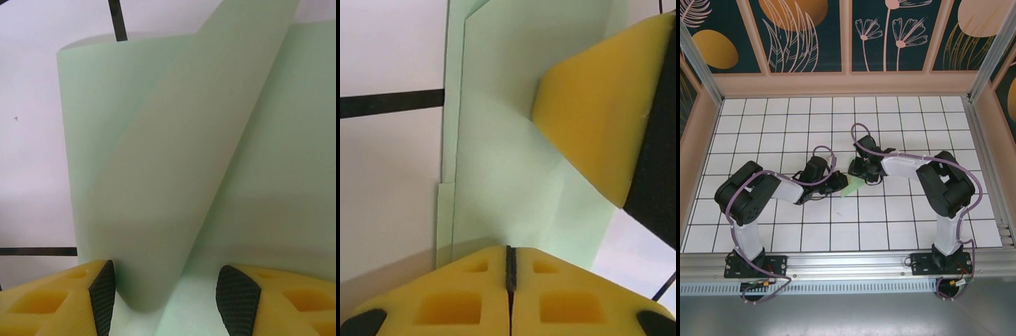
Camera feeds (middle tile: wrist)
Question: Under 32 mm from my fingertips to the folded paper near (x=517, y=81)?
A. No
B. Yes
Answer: A

